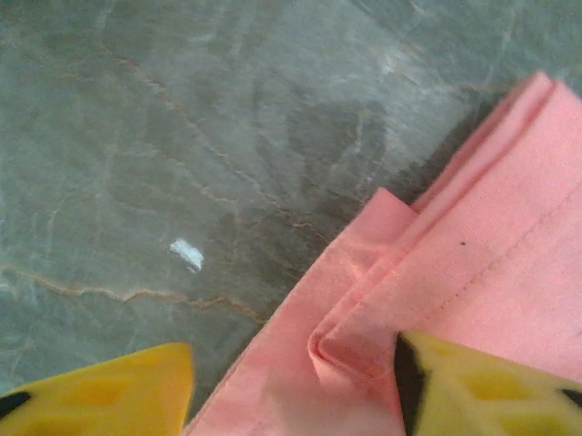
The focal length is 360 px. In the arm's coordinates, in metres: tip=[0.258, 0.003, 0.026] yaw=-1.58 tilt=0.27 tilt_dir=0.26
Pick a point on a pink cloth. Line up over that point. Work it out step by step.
Pink cloth: pixel (476, 267)
Spot straight below the gripper: (294, 325)
Offset right in the image ≈ 0.049 m
Offset up in the image ≈ 0.019 m
Image right, in the arm's axes = (cos(yaw), sin(yaw)) = (cos(-1.58), sin(-1.58)) = (-0.009, -1.000)
Image up, in the arm's axes = (-sin(yaw), cos(yaw)) = (1.000, -0.009)
Move = offset right × image right + offset up × image up = 0.049 × (-0.009, -1.000) + 0.019 × (1.000, -0.009) = (0.019, -0.049) m
Target = tip + move = (0.258, 0.003) + (0.019, -0.049) = (0.277, -0.046) m
Distance to move = √(0.019² + (-0.049)²) = 0.053 m
Lined up already (within 0.02 m)? 0.053 ≥ 0.02, so no
